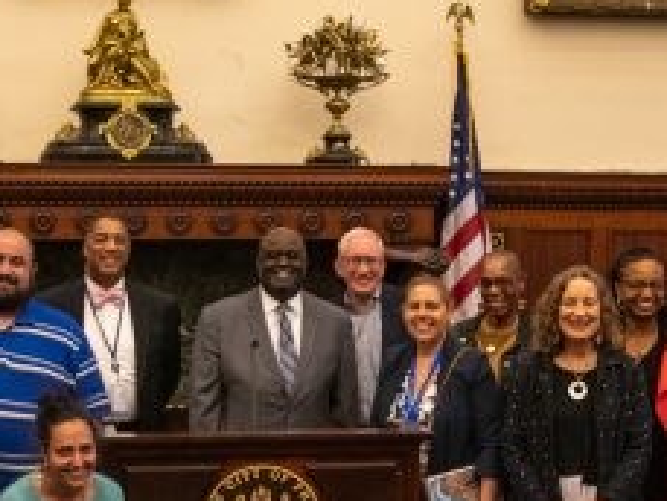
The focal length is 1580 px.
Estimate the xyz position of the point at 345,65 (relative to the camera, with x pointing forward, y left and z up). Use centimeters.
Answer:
(856, -5, 98)

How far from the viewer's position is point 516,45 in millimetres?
9091

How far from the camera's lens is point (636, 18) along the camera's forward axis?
9.17 metres

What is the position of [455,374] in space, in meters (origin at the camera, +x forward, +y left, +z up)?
(5.25, -0.40, -0.41)

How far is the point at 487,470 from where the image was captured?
5.15m

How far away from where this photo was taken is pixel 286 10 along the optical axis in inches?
347

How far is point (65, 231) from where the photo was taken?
314 inches

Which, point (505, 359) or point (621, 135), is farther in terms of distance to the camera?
point (621, 135)

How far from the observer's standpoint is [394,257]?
27.0 ft

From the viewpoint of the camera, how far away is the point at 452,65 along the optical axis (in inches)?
356

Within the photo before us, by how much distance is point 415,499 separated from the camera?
16.2 ft

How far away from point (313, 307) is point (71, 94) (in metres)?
3.45

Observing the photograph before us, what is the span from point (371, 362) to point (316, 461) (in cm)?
107

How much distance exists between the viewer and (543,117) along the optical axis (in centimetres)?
913

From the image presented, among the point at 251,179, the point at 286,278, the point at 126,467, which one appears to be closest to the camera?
the point at 126,467

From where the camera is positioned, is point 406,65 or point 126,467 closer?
point 126,467

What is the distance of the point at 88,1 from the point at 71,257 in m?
1.39

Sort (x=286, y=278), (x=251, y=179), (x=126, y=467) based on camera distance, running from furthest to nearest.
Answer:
1. (x=251, y=179)
2. (x=286, y=278)
3. (x=126, y=467)

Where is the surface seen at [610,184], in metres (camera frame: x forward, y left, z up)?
(9.06, -1.53, 0.36)

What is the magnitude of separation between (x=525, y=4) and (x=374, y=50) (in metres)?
1.01

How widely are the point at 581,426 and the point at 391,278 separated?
3.42 metres

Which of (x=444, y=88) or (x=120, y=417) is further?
(x=444, y=88)

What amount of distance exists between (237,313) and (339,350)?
0.38 m
